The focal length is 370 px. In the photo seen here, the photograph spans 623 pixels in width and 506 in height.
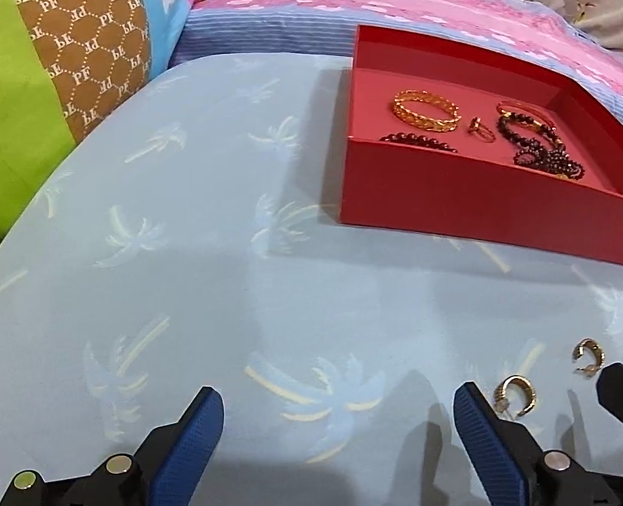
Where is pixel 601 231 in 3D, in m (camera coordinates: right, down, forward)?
(0.158, -0.017, 0.155)

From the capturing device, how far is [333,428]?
4.57 inches

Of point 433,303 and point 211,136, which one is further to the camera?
point 211,136

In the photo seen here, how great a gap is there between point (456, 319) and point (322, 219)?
0.08 m

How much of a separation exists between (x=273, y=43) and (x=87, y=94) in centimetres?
24.1

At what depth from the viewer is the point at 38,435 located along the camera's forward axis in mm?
103

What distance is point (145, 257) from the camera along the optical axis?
0.17 metres

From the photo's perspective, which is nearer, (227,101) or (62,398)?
(62,398)

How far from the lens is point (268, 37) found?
0.40 meters

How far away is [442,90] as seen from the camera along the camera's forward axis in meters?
0.31

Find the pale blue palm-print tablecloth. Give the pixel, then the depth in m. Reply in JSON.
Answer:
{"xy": [193, 283], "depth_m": 0.156}

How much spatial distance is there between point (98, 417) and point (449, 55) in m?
0.39

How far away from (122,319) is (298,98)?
0.723ft

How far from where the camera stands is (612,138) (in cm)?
23.2

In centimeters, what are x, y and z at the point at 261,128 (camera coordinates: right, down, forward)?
(-3.6, -8.9, 24.7)

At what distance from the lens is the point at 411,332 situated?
0.467ft

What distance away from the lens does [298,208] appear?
0.623 ft

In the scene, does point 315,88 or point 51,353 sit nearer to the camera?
point 51,353
